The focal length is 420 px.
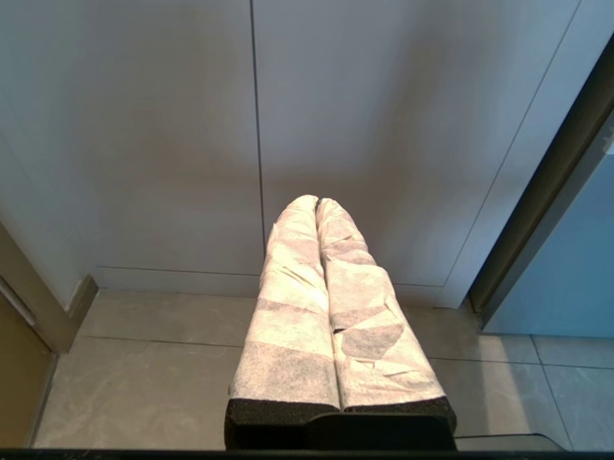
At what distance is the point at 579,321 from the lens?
1090 mm

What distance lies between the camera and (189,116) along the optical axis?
747mm

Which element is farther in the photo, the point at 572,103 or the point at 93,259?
the point at 93,259

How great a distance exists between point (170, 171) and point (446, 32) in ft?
1.822

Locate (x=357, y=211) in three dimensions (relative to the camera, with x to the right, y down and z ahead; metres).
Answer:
(0.104, -0.042, 0.917)

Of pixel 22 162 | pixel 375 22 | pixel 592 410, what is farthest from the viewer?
pixel 592 410

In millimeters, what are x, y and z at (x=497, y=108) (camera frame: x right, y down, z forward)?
(323, -208, 745)

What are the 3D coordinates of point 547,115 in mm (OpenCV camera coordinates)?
(413, -199, 758)

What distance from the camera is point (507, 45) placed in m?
0.664

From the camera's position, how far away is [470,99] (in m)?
0.731

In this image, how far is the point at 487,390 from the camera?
1055 mm

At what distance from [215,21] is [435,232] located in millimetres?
641

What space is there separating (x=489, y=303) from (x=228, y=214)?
698 millimetres

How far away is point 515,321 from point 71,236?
1129 mm

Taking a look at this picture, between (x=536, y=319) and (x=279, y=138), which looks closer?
(x=279, y=138)

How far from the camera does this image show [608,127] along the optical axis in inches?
27.72

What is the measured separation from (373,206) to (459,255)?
0.276 m

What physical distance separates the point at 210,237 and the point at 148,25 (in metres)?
0.498

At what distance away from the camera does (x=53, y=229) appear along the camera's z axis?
0.941m

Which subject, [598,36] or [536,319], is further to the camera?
[536,319]

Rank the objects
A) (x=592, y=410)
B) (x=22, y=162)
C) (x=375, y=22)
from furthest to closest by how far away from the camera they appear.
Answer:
1. (x=592, y=410)
2. (x=22, y=162)
3. (x=375, y=22)

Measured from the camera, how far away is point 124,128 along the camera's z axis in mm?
764

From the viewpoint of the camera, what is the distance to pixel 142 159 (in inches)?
32.28
